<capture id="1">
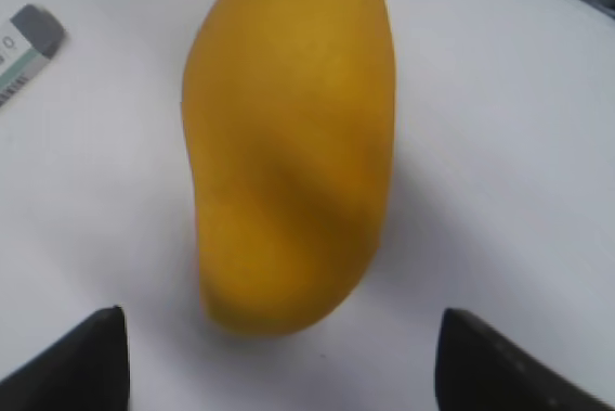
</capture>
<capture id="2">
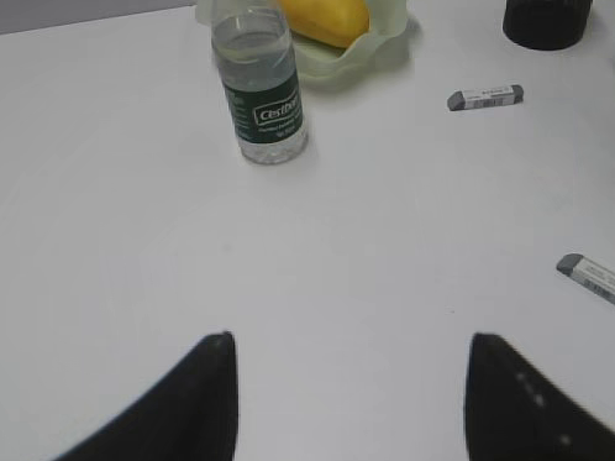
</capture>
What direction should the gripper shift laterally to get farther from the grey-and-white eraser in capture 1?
right
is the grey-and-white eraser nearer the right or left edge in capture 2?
right
